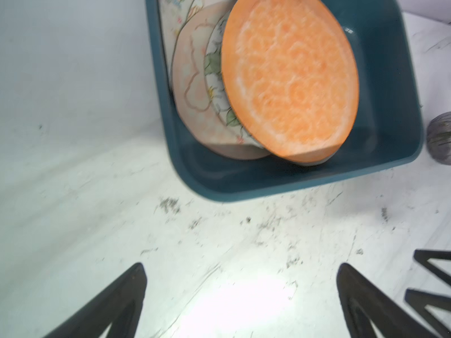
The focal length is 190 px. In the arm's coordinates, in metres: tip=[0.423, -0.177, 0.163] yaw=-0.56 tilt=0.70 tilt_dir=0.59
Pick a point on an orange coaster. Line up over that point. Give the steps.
Orange coaster: at (289, 79)
Spot straight below the gripper: (206, 231)
Offset right in the image ≈ 0.091 m
Offset up in the image ≈ 0.174 m
Image right, in the arm's axes = (cos(yaw), sin(yaw)) = (cos(-0.56), sin(-0.56)) = (0.847, -0.531)
Image up, in the arm's axes = (-sin(yaw), cos(yaw)) = (0.531, 0.847)
Move = offset right × image right + offset up × image up = 0.091 × (0.847, -0.531) + 0.174 × (0.531, 0.847) = (0.169, 0.099) m
New position = tip + move = (0.423, -0.177) + (0.169, 0.099) = (0.592, -0.078) m
Distance to move = √(0.169² + 0.099²) = 0.196 m
Lined up before the move (within 0.02 m)? 0.196 ≥ 0.02, so no
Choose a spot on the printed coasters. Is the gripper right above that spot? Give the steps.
Printed coasters: at (195, 88)
Spot straight below the gripper: (206, 231)
Offset right in the image ≈ -0.021 m
Offset up in the image ≈ 0.154 m
Image right, in the arm's axes = (cos(yaw), sin(yaw)) = (cos(-0.56), sin(-0.56)) = (0.847, -0.531)
Image up, in the arm's axes = (-sin(yaw), cos(yaw)) = (0.531, 0.847)
Move = offset right × image right + offset up × image up = -0.021 × (0.847, -0.531) + 0.154 × (0.531, 0.847) = (0.064, 0.142) m
New position = tip + move = (0.423, -0.177) + (0.064, 0.142) = (0.487, -0.035) m
Distance to move = √(0.064² + 0.142²) = 0.156 m
Lined up (within 0.02 m)? 0.156 ≥ 0.02, so no
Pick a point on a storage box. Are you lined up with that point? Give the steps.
Storage box: at (393, 88)
Spot straight below the gripper: (206, 231)
Offset right in the image ≈ 0.282 m
Offset up in the image ≈ 0.197 m
Image right, in the arm's axes = (cos(yaw), sin(yaw)) = (cos(-0.56), sin(-0.56)) = (0.847, -0.531)
Image up, in the arm's axes = (-sin(yaw), cos(yaw)) = (0.531, 0.847)
Move = offset right × image right + offset up × image up = 0.282 × (0.847, -0.531) + 0.197 × (0.531, 0.847) = (0.343, 0.017) m
New position = tip + move = (0.423, -0.177) + (0.343, 0.017) = (0.766, -0.160) m
Distance to move = √(0.343² + 0.017²) = 0.343 m
Lined up (within 0.02 m)? 0.343 ≥ 0.02, so no
